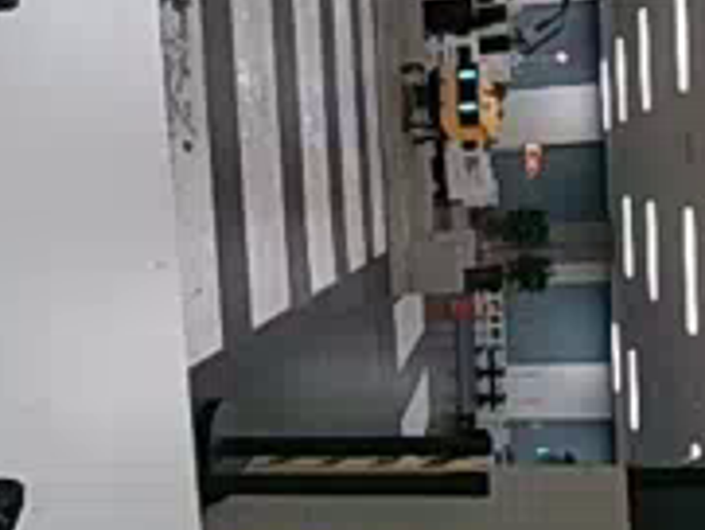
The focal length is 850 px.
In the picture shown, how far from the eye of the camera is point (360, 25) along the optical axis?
560.9cm

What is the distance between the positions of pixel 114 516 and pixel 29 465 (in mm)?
101

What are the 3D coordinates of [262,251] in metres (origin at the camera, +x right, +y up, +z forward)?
(-0.358, 0.056, 3.351)

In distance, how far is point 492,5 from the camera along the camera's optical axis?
30.442 feet

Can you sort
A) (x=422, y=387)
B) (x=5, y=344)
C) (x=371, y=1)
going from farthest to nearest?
1. (x=422, y=387)
2. (x=371, y=1)
3. (x=5, y=344)

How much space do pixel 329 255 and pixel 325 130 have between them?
2.160 feet

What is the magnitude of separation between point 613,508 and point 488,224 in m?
8.748

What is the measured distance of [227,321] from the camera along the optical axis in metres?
2.915

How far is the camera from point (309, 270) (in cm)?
403.1

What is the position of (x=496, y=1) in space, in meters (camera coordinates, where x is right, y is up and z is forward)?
(1.595, 2.933, 9.362)

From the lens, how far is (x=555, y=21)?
10.752 meters

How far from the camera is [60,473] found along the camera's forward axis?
457mm

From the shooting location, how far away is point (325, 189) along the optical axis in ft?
14.436

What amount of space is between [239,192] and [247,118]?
30.7 centimetres

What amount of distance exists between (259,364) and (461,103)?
13.738ft

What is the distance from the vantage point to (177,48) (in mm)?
2546

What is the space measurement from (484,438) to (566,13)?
9.276 m

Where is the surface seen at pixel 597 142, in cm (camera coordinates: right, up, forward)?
(310.6, 156.8, 1079.0)

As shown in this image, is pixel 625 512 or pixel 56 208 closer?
pixel 56 208

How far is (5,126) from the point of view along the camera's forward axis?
0.417m

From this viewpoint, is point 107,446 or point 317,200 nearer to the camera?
point 107,446

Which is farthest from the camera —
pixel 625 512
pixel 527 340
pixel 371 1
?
pixel 527 340

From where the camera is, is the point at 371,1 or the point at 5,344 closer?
the point at 5,344
